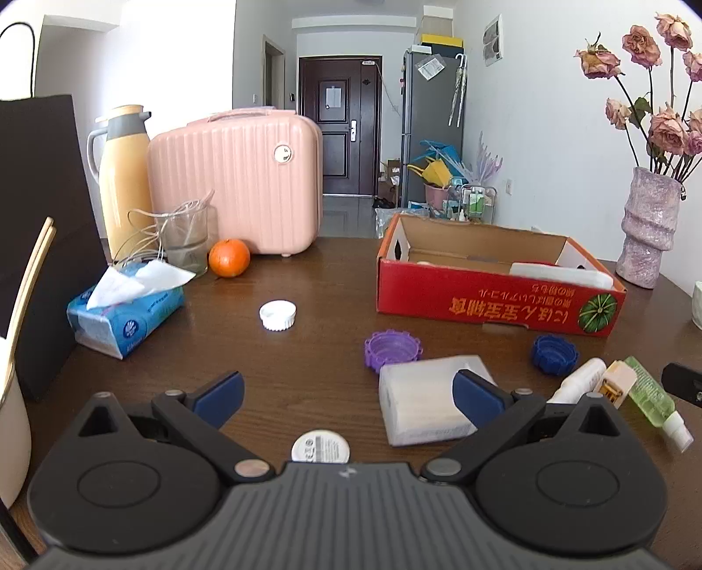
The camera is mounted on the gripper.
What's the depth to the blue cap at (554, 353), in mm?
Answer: That's 292 mm.
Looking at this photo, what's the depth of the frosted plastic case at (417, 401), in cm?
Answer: 22.1 cm from the camera.
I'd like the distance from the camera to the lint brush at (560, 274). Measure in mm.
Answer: Roughly 327 mm.
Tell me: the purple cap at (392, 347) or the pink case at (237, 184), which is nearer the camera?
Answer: The purple cap is nearer the lens.
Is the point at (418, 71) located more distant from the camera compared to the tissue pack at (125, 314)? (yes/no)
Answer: Yes.
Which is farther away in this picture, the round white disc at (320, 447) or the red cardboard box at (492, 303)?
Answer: Probably the red cardboard box.
